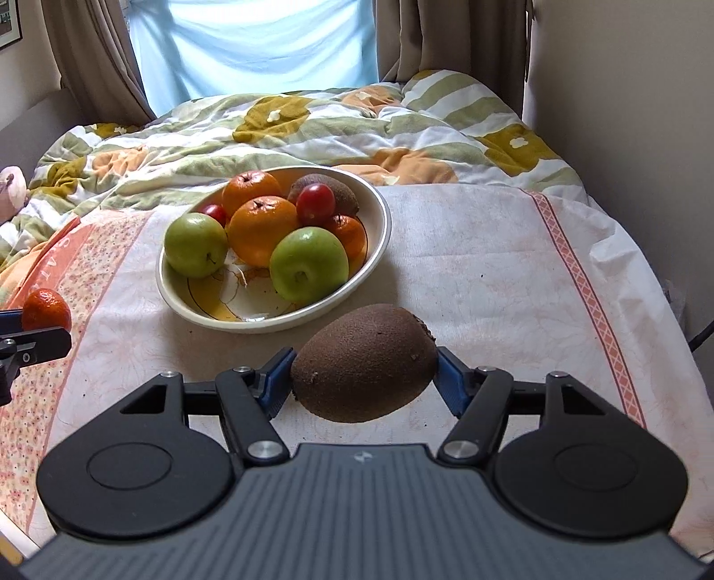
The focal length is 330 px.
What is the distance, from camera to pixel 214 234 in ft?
0.799

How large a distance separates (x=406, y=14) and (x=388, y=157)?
62.9 centimetres

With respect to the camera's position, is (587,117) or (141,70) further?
(141,70)

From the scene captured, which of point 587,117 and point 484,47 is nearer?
point 587,117

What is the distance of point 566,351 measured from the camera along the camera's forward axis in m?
0.200

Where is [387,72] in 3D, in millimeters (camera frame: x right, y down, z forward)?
(107, -799, 1146)

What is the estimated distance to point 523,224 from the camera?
11.55 inches

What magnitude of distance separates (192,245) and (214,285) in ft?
0.130

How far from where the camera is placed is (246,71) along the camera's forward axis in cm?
124.3

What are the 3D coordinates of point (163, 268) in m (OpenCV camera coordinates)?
(-0.159, -0.005, 0.235)

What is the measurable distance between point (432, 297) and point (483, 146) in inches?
26.23

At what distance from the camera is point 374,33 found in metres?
1.154

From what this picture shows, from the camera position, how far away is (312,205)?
240mm

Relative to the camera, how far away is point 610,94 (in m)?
0.617

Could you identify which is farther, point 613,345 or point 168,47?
point 168,47

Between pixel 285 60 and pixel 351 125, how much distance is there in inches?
31.37

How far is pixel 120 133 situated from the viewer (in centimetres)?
111.0

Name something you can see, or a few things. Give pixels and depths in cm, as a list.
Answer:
- brown kiwi [365, 362]: 11.2 cm
- cream bowl [384, 219]: 25.6 cm
